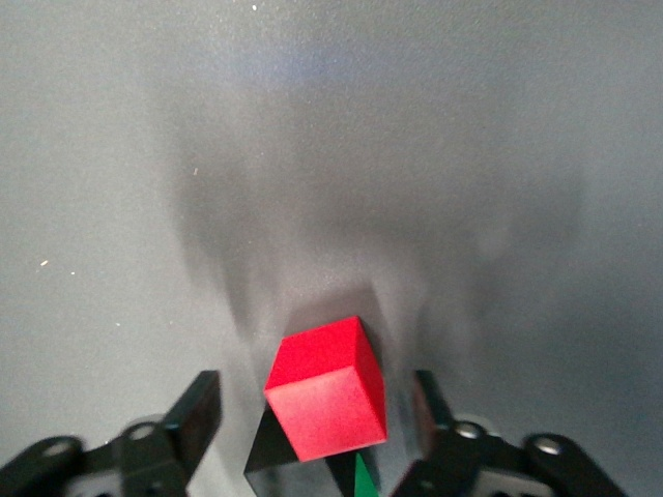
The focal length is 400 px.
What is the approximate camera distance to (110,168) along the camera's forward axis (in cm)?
15.3

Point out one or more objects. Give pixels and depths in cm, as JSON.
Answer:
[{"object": "red cube", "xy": [329, 388], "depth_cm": 13.8}, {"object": "black cube", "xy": [281, 456], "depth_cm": 15.4}]

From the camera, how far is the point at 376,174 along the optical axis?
14.9 centimetres

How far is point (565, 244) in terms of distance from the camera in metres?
0.153

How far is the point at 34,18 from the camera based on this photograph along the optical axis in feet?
0.452

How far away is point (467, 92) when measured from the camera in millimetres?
138

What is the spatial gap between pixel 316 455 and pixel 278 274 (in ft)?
0.227

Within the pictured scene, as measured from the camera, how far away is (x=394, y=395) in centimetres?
17.9

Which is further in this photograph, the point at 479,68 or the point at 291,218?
the point at 291,218

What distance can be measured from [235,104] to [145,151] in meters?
0.040

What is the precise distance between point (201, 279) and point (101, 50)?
0.298ft

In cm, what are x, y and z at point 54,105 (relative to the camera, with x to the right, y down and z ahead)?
(-10.4, -5.4, 14.7)

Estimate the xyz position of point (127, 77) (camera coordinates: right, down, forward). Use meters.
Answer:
(-0.074, -0.062, 0.142)

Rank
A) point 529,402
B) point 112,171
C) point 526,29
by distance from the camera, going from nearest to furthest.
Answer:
point 526,29
point 112,171
point 529,402

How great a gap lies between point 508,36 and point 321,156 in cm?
7.4

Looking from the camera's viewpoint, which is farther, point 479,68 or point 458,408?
point 458,408

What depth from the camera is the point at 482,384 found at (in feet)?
0.574

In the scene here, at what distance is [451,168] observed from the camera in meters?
0.146
